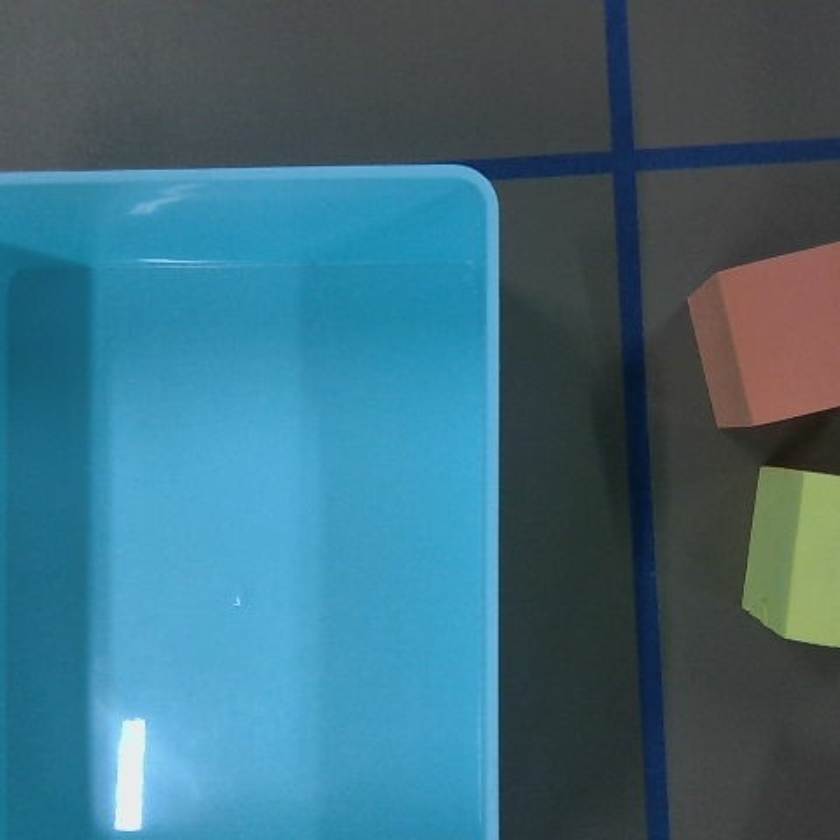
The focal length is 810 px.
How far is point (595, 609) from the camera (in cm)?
36.5
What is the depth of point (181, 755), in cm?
36.7
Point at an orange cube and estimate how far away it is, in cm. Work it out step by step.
Position in the image: (798, 331)
Opposite edges: (780, 256), (817, 411)
Span in the image = √((817 − 780)² + (411 − 256)²) = 159 px
Physical span ≈ 6.0 cm
Depth = focal length × physical span ÷ span in the image = 810 × 6.0 ÷ 159 = 30.6 cm
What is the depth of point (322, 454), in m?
0.367
